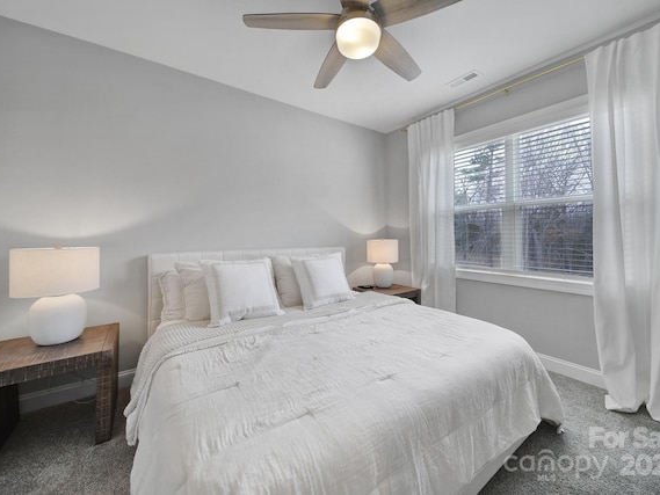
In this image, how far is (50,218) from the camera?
1990mm

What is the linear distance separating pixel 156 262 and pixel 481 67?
321 cm

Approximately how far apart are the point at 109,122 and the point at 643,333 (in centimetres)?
419

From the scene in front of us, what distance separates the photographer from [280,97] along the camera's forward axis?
2855 millimetres

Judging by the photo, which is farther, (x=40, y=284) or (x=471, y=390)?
(x=40, y=284)

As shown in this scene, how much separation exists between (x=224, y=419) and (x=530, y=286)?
2.71 metres

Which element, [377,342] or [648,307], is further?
[648,307]

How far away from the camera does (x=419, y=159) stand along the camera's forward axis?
326 centimetres

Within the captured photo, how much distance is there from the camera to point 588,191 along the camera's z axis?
215 centimetres

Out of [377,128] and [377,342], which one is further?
[377,128]

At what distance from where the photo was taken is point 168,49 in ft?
7.09

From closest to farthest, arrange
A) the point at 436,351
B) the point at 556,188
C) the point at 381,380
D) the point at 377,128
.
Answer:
the point at 381,380 → the point at 436,351 → the point at 556,188 → the point at 377,128

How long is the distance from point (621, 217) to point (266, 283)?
8.62ft

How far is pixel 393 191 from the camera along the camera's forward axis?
12.4 ft

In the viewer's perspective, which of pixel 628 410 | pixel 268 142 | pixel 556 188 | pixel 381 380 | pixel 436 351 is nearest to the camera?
pixel 381 380

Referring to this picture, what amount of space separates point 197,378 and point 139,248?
1.56 meters

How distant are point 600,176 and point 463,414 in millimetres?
2092

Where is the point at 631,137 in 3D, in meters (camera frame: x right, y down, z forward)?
(2.11, -0.77, 1.84)

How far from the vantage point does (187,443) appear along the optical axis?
815mm

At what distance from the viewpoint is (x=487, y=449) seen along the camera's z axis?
1.16 m

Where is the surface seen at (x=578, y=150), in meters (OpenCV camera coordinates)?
(2.06, -0.81, 2.20)

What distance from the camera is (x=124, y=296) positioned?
7.31 feet

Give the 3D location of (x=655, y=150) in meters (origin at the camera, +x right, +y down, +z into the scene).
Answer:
(2.15, -0.64, 1.73)
